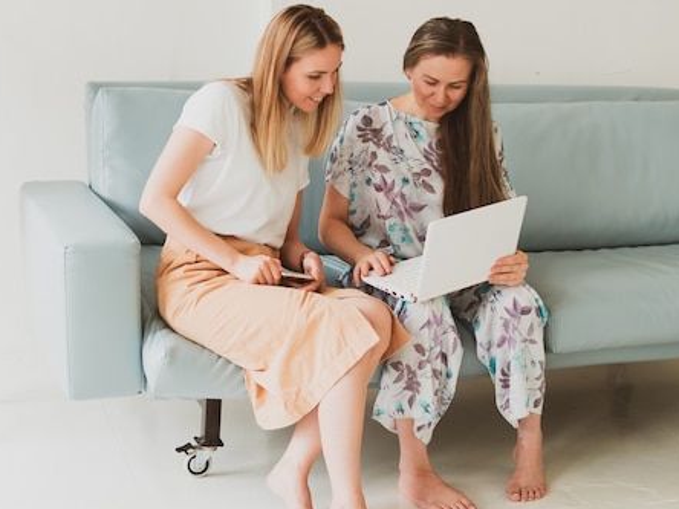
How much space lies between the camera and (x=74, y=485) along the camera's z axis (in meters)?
2.59

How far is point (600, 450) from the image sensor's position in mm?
2879

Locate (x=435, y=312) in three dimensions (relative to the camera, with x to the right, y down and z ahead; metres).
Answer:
(0.20, 0.12, 2.51)

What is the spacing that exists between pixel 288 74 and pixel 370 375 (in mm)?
621

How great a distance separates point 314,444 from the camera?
2437 mm

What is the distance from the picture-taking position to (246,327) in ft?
7.74

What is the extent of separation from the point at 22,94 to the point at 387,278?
135cm

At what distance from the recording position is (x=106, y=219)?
2.59 metres

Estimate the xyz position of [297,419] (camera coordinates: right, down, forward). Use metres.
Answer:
(-0.08, 0.31, 2.34)

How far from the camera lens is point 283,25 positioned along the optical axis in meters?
2.41

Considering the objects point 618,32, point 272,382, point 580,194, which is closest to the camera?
point 272,382

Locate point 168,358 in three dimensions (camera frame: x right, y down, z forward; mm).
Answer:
(-330, 201, 2373)

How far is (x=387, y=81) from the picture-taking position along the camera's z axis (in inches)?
137

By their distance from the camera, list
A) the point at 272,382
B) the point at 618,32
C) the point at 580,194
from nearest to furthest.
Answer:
the point at 272,382, the point at 580,194, the point at 618,32

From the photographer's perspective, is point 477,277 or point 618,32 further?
point 618,32

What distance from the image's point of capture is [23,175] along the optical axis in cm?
339

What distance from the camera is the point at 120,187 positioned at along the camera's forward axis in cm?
290

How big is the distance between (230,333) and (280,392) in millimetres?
154

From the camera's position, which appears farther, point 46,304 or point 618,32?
point 618,32

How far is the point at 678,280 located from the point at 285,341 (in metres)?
0.98

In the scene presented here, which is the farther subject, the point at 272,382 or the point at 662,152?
the point at 662,152

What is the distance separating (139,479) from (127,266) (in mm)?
515

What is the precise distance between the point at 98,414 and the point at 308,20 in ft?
3.82
